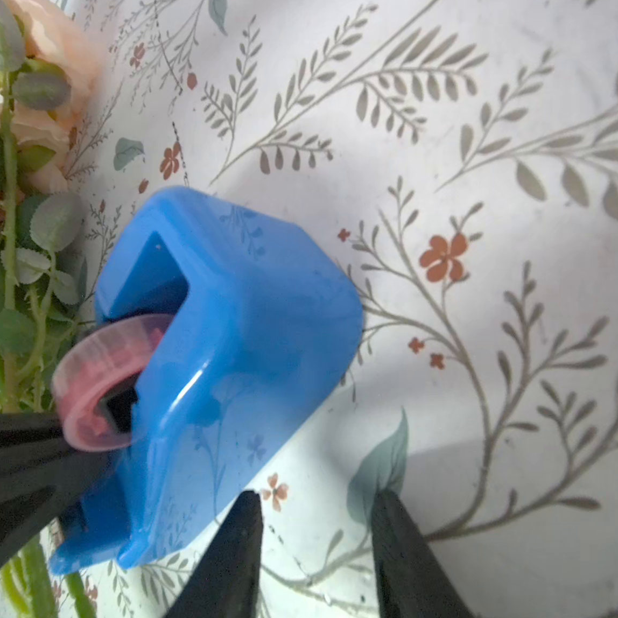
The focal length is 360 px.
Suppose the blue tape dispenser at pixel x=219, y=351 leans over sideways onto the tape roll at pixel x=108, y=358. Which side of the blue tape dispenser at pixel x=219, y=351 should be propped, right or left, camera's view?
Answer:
left
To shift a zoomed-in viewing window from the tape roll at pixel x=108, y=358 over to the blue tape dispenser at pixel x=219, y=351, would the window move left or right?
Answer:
right
